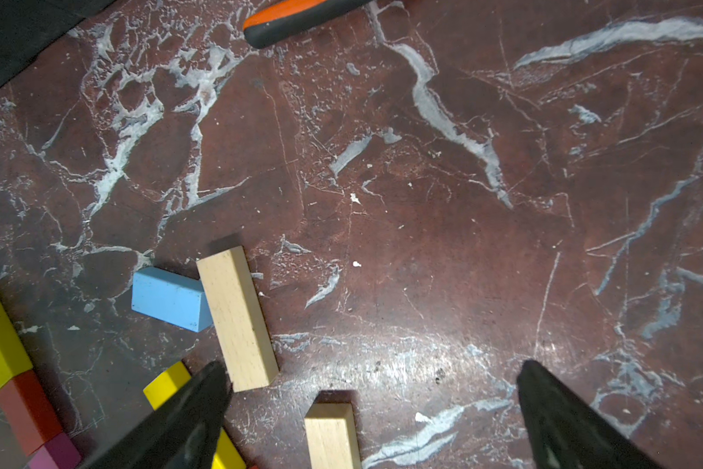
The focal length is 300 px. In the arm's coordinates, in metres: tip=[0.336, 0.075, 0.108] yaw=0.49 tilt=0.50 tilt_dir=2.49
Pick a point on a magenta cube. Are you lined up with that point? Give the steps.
Magenta cube: pixel (56, 450)
Going straight down, the gripper lands at: (406, 290)
Offset right in the picture ≈ -0.303 m
Offset up in the picture ≈ -0.151 m
Picture right, in the arm's axes = (cos(yaw), sin(yaw)) = (cos(0.49), sin(0.49)) = (0.882, 0.471)
Picture up, in the arm's axes = (-sin(yaw), cos(yaw)) = (-0.471, 0.882)
Move = offset right × picture right + offset up × picture up = -0.303 × (0.882, 0.471) + (-0.151) × (-0.471, 0.882) = (-0.196, -0.276) m
New position = tip + move = (0.336, 0.075) + (-0.196, -0.276) = (0.140, -0.201) m
Length of the move = √((-0.196)² + (-0.276)²) = 0.339 m
Lined up (within 0.02 m)? 0.339 ≥ 0.02, so no
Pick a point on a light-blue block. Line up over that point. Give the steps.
Light-blue block: pixel (167, 296)
Going straight down, the gripper lands at: (406, 290)
Offset right in the picture ≈ -0.170 m
Offset up in the picture ≈ -0.013 m
Picture right, in the arm's axes = (cos(yaw), sin(yaw)) = (cos(0.49), sin(0.49)) = (0.882, 0.471)
Picture up, in the arm's axes = (-sin(yaw), cos(yaw)) = (-0.471, 0.882)
Move = offset right × picture right + offset up × picture up = -0.170 × (0.882, 0.471) + (-0.013) × (-0.471, 0.882) = (-0.144, -0.092) m
New position = tip + move = (0.336, 0.075) + (-0.144, -0.092) = (0.192, -0.017) m
Length of the move = √((-0.144)² + (-0.092)²) = 0.171 m
Lined up to begin with (within 0.02 m)? 0.171 ≥ 0.02, so no
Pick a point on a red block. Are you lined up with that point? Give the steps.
Red block: pixel (32, 419)
Going straight down, the gripper lands at: (406, 290)
Offset right in the picture ≈ -0.321 m
Offset up in the picture ≈ -0.124 m
Picture right, in the arm's axes = (cos(yaw), sin(yaw)) = (cos(0.49), sin(0.49)) = (0.882, 0.471)
Picture up, in the arm's axes = (-sin(yaw), cos(yaw)) = (-0.471, 0.882)
Move = offset right × picture right + offset up × picture up = -0.321 × (0.882, 0.471) + (-0.124) × (-0.471, 0.882) = (-0.225, -0.261) m
New position = tip + move = (0.336, 0.075) + (-0.225, -0.261) = (0.111, -0.186) m
Length of the move = √((-0.225)² + (-0.261)²) = 0.345 m
Lined up (within 0.02 m)? 0.345 ≥ 0.02, so no
